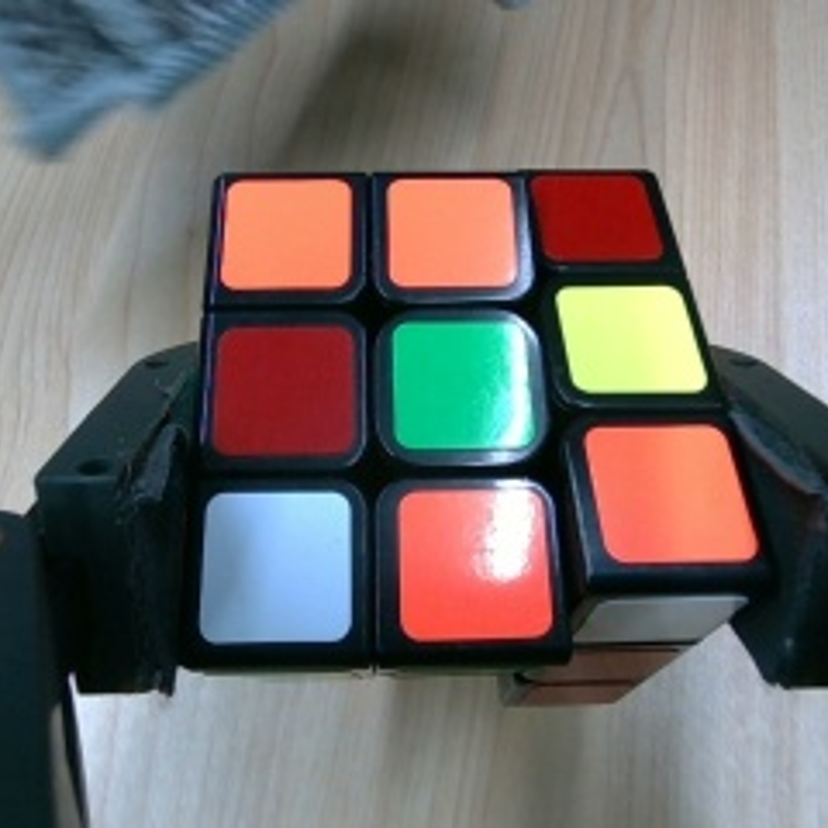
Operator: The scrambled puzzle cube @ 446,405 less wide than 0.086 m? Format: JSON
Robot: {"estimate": true}
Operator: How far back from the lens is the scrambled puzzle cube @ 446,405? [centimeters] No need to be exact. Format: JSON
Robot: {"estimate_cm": 9}
